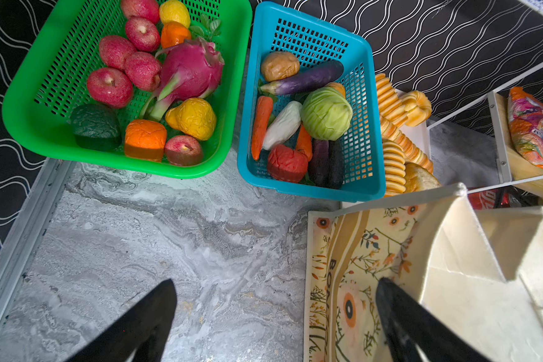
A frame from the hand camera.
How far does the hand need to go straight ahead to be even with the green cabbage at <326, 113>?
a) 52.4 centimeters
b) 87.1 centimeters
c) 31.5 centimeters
c)

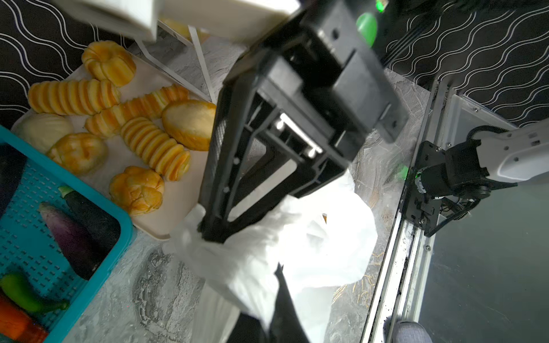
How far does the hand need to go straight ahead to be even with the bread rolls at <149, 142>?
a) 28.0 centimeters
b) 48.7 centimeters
a)

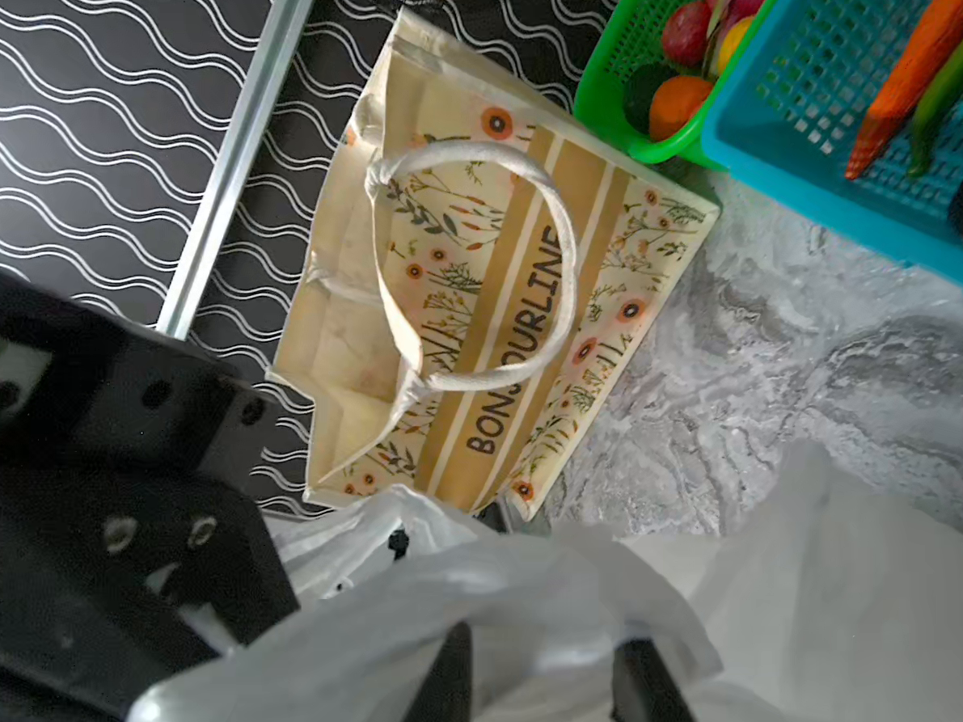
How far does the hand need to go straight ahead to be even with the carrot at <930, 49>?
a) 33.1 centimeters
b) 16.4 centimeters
a)

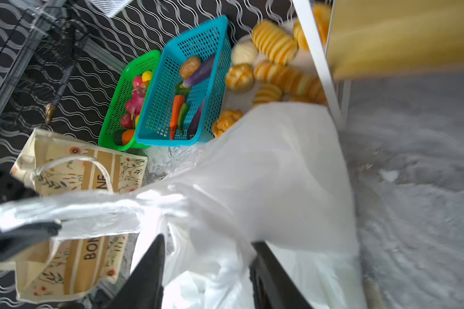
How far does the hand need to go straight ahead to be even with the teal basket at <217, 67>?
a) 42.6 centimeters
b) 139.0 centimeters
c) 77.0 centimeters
a)

